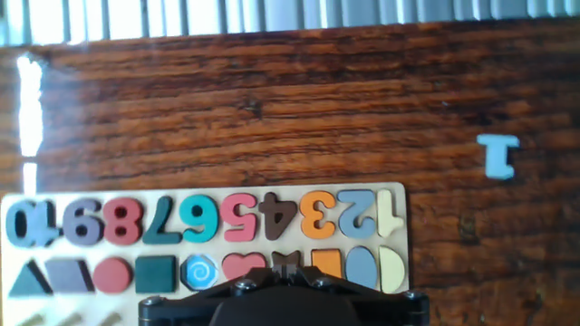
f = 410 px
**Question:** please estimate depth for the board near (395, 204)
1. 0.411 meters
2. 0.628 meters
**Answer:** 1

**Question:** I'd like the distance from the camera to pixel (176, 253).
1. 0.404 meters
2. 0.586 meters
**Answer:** 1

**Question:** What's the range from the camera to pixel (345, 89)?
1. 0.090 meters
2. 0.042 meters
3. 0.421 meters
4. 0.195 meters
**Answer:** 3

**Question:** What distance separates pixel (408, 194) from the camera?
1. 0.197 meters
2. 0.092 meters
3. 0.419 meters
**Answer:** 3

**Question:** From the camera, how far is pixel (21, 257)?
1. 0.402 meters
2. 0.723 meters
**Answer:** 1

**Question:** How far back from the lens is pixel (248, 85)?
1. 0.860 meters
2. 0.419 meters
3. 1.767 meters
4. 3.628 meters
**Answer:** 2

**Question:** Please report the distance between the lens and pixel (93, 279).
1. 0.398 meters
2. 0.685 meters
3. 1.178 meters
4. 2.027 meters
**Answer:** 1

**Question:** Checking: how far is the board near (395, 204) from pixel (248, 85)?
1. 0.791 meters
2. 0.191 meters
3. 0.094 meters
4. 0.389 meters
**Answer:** 2

